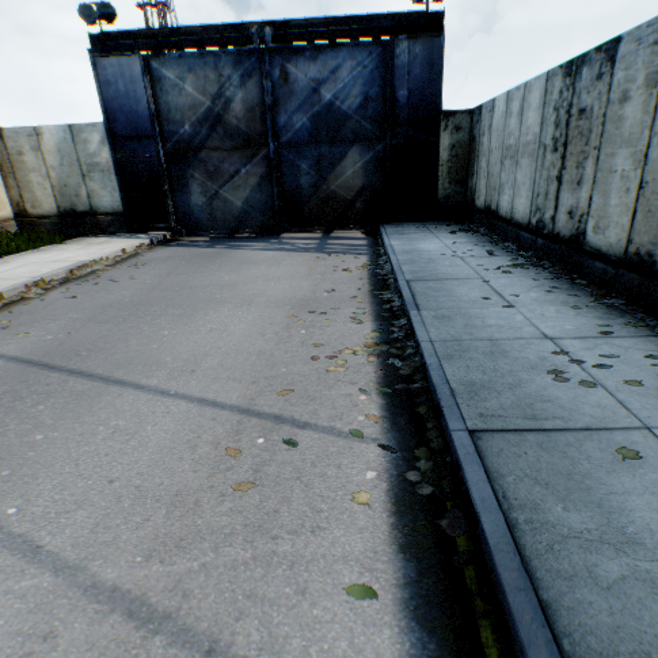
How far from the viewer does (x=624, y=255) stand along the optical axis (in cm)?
601

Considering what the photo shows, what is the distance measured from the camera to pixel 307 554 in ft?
8.32

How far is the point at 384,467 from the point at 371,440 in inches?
14.7

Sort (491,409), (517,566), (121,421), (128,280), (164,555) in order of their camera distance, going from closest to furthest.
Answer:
(517,566)
(164,555)
(491,409)
(121,421)
(128,280)

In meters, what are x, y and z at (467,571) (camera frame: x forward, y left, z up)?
(2.35, -0.78, -1.37)

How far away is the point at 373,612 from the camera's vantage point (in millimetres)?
2162

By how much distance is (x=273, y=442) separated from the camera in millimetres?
3642

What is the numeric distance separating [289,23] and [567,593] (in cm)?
1641

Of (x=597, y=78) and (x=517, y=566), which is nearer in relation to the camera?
(x=517, y=566)

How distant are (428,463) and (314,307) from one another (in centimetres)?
432

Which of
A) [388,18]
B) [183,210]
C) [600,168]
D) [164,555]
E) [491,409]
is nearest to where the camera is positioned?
[164,555]

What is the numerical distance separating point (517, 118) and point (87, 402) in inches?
412

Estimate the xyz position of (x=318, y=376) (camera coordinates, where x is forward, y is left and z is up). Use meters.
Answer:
(4.79, 0.12, -0.54)

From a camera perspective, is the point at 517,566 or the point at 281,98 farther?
the point at 281,98

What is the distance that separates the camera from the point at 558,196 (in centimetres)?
806

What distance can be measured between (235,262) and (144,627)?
31.8 ft

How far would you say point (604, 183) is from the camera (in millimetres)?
6533

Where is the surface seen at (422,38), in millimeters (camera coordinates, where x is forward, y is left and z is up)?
(13704, -2869, 8807)

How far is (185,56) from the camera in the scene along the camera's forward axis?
1443 cm

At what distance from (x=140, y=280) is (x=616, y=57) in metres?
9.39

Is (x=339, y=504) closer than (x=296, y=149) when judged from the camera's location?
Yes

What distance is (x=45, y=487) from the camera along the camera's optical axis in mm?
3258

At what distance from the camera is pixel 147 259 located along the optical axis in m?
12.2
